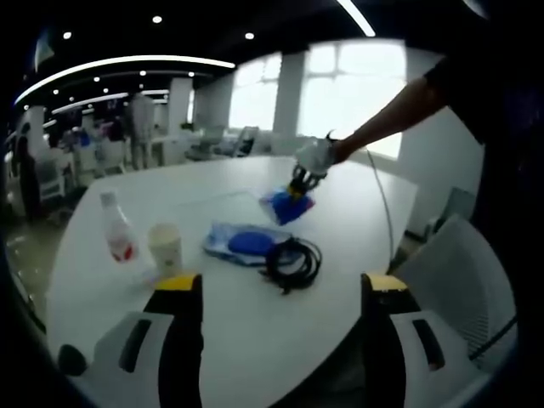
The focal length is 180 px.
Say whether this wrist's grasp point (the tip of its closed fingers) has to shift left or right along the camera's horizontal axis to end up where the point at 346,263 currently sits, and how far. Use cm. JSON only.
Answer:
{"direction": "right", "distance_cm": 15.4}

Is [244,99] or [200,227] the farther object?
[244,99]

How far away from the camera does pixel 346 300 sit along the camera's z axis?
0.272 metres

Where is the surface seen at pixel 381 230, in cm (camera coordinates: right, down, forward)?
(33.8, 10.0, 52.3)

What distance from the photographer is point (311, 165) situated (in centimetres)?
34.6

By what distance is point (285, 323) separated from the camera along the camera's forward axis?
0.741 ft

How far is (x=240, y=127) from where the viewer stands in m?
4.034

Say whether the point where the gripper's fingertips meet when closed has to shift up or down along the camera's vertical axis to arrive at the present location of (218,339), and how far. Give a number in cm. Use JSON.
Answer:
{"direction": "down", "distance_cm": 14.1}

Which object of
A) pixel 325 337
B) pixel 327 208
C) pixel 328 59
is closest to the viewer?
pixel 325 337

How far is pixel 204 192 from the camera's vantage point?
0.655 meters

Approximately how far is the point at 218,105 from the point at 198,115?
1.588 meters

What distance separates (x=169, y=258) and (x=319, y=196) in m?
0.623

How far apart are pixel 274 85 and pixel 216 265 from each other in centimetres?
372.5

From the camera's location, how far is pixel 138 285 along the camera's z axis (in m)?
0.225

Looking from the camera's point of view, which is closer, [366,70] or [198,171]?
[198,171]

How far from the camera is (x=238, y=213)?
53.4 centimetres

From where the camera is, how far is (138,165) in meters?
2.058

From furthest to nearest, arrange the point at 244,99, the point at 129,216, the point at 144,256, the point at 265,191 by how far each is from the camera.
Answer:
the point at 244,99
the point at 265,191
the point at 129,216
the point at 144,256

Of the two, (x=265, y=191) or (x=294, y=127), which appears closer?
(x=265, y=191)

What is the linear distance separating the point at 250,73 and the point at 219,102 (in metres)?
1.456

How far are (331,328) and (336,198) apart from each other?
59.4 centimetres

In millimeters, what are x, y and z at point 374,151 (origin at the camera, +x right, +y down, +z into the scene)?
(1305, -669, 2161)

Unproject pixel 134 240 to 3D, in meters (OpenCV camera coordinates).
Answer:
(-0.235, 0.064, 0.219)

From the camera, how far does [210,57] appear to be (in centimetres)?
344.2

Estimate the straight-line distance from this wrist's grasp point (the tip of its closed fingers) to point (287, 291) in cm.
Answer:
19.6

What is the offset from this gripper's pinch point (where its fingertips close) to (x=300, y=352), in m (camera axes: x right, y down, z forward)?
(0.032, 0.156, 0.055)

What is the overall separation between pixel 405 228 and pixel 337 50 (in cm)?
297.2
